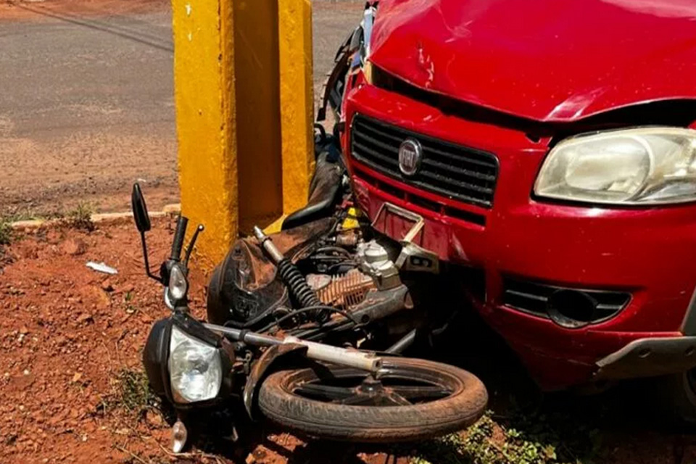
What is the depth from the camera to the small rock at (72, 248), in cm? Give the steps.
Edge pixels: (62, 247), (85, 247)
Actual span across the line of sight ≈ 12.4 cm
Span in pixels = 85 - 62 = 23 px
Focal length ≈ 970 px
Depth = focal length · actual span / span in pixels = 970 · 12.4 / 23 = 523.0 cm
